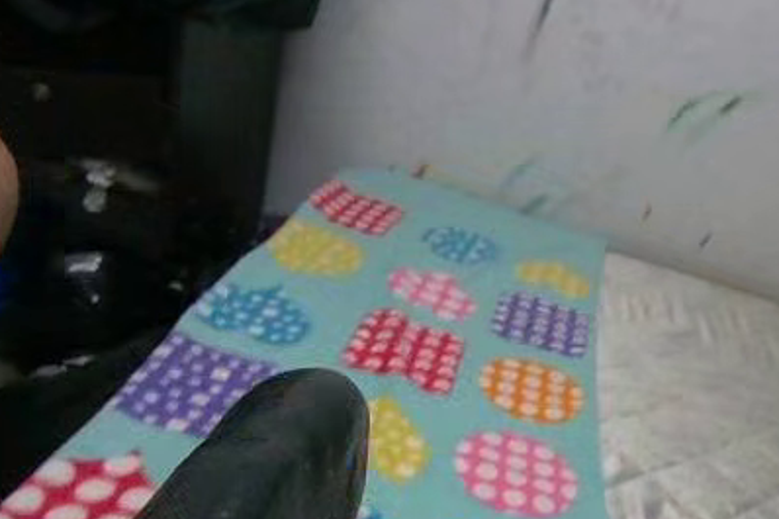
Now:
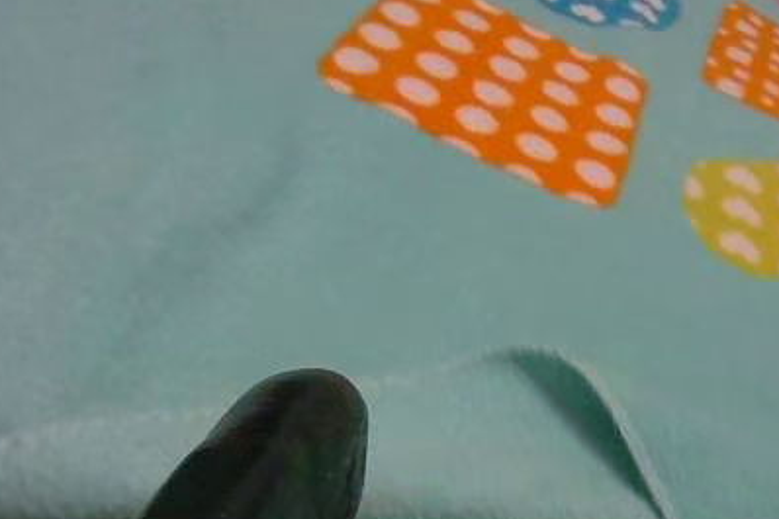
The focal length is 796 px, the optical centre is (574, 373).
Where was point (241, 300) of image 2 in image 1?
out of view
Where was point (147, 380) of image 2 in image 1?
out of view
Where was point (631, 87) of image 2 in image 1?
out of view
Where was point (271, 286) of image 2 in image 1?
out of view
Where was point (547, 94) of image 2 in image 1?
out of view
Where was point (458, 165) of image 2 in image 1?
out of view
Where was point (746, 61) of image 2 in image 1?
out of view
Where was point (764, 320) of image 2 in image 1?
out of view
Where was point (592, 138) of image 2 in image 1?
out of view
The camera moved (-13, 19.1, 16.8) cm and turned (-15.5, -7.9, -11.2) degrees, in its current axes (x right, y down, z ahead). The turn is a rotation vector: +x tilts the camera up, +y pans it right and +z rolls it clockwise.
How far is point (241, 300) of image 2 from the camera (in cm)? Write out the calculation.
Same point in image 1: out of view, so can't triangulate
Depth by eye ≈ 24.2 cm
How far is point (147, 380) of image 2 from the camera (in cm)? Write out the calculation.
Same point in image 1: out of view, so can't triangulate
Depth by eye ≈ 21.6 cm
